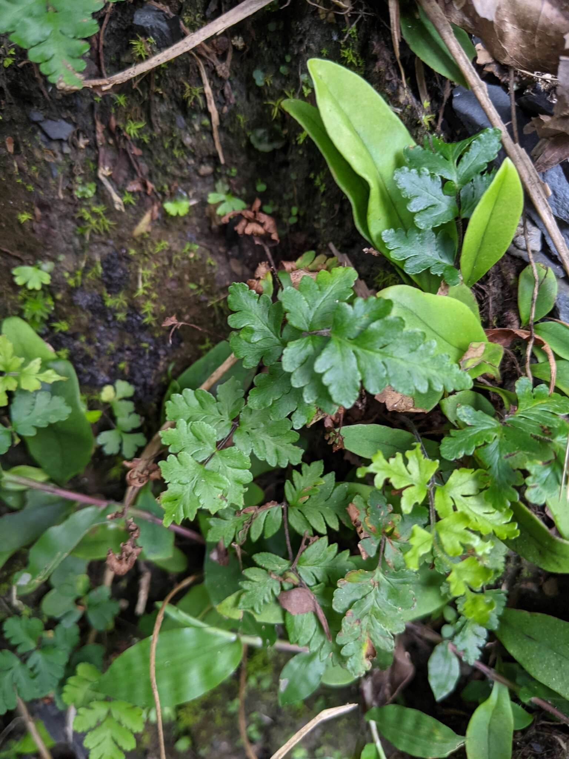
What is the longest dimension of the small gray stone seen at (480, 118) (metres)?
Roughly 0.032 m.
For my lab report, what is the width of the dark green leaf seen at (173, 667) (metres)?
0.026 m
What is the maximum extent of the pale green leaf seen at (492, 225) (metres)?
Best guess, 0.039 m.
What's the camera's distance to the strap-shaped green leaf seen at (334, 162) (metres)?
Depth: 0.175 m.
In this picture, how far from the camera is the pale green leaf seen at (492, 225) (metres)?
Somewhere near 0.168 m.
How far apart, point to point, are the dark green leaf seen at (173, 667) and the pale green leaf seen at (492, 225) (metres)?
Around 0.182 m, point to point.
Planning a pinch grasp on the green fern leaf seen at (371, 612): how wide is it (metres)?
0.022 m or so.
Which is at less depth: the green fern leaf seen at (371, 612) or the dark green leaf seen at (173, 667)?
The green fern leaf, I think.
